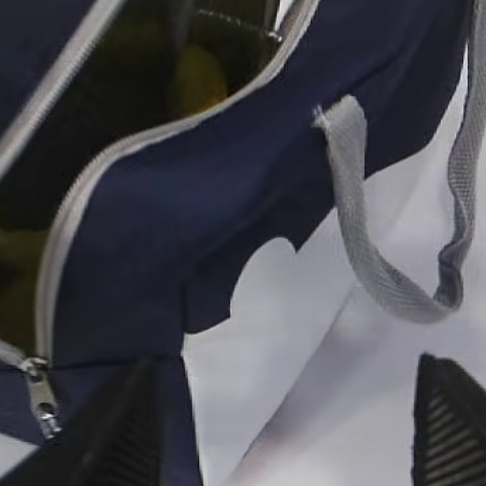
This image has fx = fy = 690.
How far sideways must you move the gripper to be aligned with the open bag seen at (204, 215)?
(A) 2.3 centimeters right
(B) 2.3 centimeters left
(B) 2.3 centimeters left
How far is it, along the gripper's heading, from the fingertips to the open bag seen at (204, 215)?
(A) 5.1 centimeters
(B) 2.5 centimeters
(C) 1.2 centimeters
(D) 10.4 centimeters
(D) 10.4 centimeters
